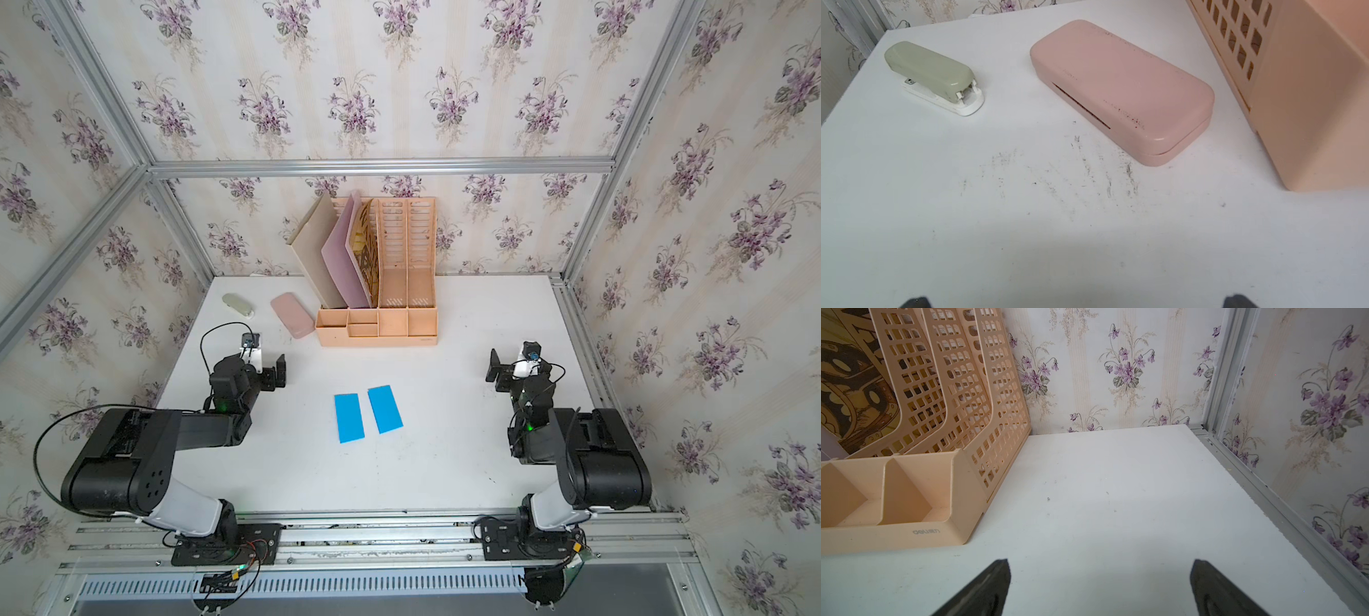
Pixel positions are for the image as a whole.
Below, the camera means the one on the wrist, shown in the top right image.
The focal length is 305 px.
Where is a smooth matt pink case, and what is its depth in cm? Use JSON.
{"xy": [1118, 82], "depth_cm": 23.3}
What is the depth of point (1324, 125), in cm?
14.5
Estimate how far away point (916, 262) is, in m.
0.20
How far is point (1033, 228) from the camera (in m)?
0.20
